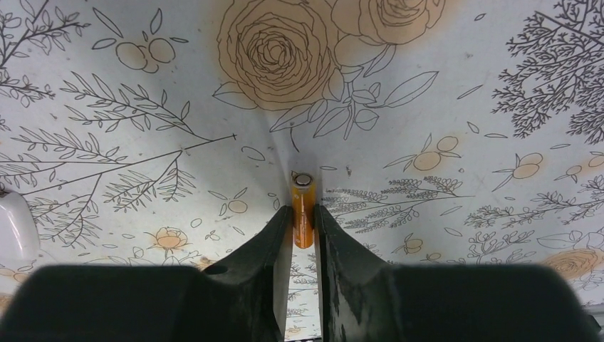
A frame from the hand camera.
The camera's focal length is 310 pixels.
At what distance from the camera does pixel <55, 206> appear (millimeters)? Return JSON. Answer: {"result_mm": 146}
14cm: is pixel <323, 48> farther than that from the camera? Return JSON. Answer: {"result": false}
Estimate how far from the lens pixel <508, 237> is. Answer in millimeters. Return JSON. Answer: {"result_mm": 171}
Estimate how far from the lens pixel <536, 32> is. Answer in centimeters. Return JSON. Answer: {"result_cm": 9.9}
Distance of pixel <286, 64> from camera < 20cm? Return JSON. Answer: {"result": true}
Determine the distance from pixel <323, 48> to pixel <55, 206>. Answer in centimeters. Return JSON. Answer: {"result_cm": 14.5}
